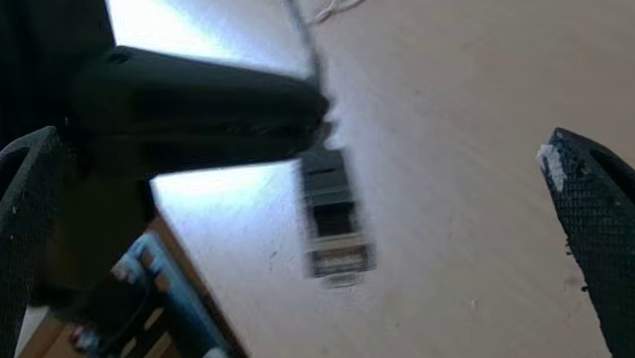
Which one is deeper in the image, the point at [9, 14] or the point at [418, 224]? Reply in plain English.
=> The point at [418, 224].
Distance of the point at [307, 299] relative to the point at [284, 88]? No need to be exact. Reply in plain English.
=> Roughly 40 cm.
how far apart the point at [9, 14] and the point at [415, 89]
No need to be exact. Reply in plain English.
=> They're about 43 cm apart.
Along the viewing direction, how far away is the point at [256, 266]? No need to be exact. Reply in plain English.
=> It's 61 cm away.
Report the depth value at the point at [415, 89]. No need to be exact. Reply in plain English.
=> I'd estimate 56 cm.
depth from camera for the point at [396, 303]
No need to be exact. Reply in plain English.
=> That's 50 cm.
Compared with the point at [307, 299], is the point at [284, 88] closer to the camera?
=> yes
